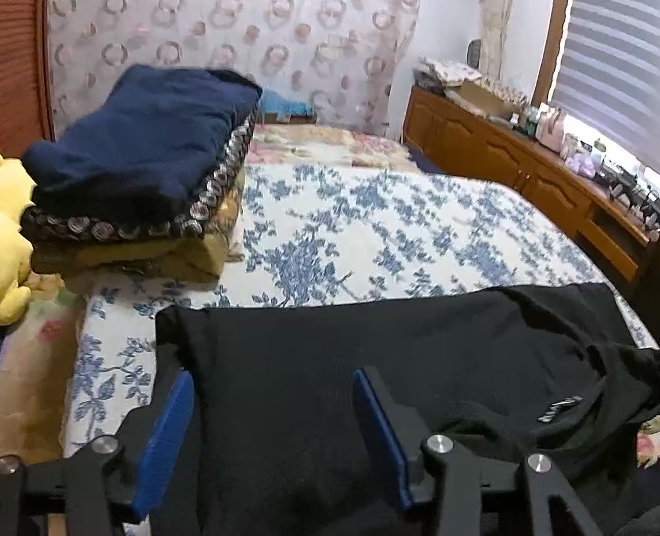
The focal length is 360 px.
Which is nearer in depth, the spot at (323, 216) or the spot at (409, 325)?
the spot at (409, 325)
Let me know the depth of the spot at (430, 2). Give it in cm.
182.6 centimetres
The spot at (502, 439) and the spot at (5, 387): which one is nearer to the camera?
the spot at (502, 439)
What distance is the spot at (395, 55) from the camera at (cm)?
199.9 centimetres
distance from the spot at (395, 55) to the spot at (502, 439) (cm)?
238.5 centimetres
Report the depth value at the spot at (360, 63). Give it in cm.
198.0 centimetres
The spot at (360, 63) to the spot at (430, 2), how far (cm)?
71.9 centimetres
